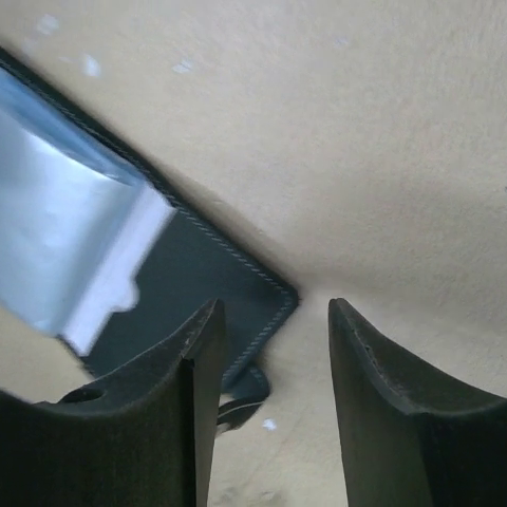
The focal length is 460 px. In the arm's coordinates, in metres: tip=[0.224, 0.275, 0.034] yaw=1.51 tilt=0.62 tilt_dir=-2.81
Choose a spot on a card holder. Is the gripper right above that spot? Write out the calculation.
Card holder: pixel (59, 221)
Where the gripper would land: (297, 276)
Gap right in the picture ≈ -0.093 m
Gap up in the picture ≈ 0.019 m
Picture right, in the arm's axes = (cos(yaw), sin(yaw)) = (cos(1.51), sin(1.51)) = (0.061, 0.998)
Picture up, in the arm's axes = (-sin(yaw), cos(yaw)) = (-0.998, 0.061)
Move = gap right · picture right + gap up · picture up = -0.093 · (0.061, 0.998) + 0.019 · (-0.998, 0.061) = (-0.025, -0.092) m
Goal = tip + move = (0.224, 0.275) + (-0.025, -0.092) = (0.199, 0.183) m
Distance to move = √((-0.025)² + (-0.092)²) = 0.095 m
Lined up (within 0.02 m)? 0.095 ≥ 0.02, so no
